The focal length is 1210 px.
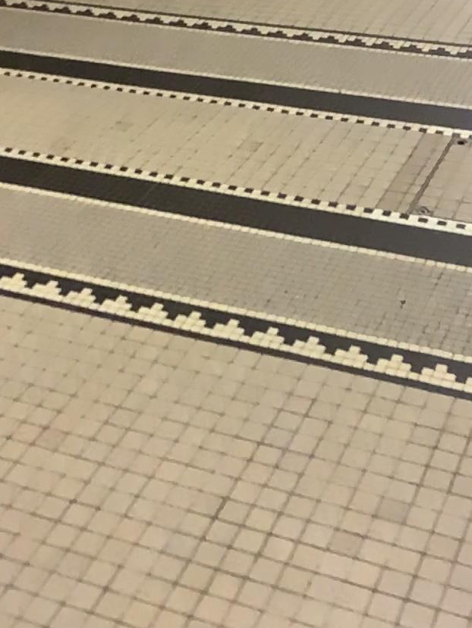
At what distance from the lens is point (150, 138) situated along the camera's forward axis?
292 centimetres

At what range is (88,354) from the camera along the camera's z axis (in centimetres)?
220

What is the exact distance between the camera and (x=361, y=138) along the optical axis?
2.86m

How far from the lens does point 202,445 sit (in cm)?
198

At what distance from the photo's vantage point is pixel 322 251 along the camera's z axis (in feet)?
8.02

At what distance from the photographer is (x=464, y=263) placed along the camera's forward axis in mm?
2387

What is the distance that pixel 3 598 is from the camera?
1.74 metres

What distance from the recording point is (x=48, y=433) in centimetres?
203

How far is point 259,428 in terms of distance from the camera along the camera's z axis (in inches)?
79.0
